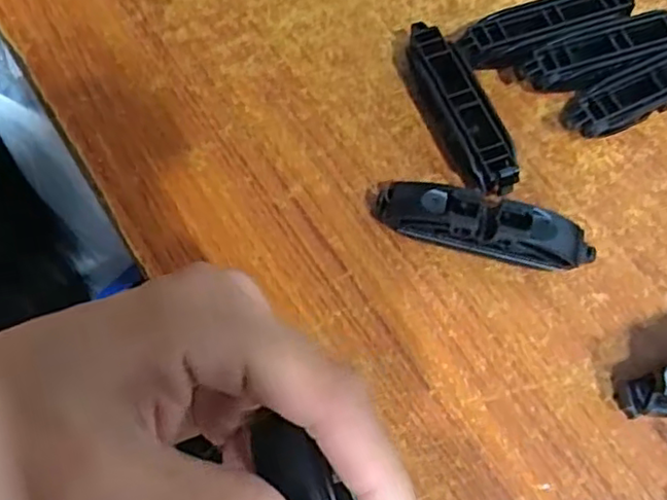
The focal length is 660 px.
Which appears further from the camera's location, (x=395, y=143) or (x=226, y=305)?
(x=395, y=143)

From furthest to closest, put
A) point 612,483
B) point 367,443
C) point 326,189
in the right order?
point 326,189 → point 612,483 → point 367,443

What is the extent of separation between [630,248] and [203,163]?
172 millimetres

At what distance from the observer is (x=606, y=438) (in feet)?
0.74

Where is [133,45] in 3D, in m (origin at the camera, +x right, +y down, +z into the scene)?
(-0.088, -0.090, 0.290)

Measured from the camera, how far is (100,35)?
29.0 centimetres

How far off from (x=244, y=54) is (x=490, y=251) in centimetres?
13.6

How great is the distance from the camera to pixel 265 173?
26.6 cm

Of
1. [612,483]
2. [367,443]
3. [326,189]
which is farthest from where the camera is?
[326,189]

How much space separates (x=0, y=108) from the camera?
634 mm

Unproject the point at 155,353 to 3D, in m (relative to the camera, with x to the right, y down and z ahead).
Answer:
(-0.037, 0.022, 0.138)

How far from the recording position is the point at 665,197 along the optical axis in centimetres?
26.3

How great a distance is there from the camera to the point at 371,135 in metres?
0.27

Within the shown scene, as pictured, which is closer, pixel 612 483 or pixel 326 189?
pixel 612 483

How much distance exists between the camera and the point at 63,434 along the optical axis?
129mm

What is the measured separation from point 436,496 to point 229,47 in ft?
0.66

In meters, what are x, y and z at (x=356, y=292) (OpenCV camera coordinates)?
(0.009, 0.016, 0.248)

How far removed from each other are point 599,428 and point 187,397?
0.502 feet

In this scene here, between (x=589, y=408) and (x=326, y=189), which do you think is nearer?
(x=589, y=408)

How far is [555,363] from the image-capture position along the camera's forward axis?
0.24m

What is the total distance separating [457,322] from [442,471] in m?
0.05

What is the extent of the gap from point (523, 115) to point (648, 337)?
0.10 metres

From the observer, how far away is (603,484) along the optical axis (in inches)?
8.69
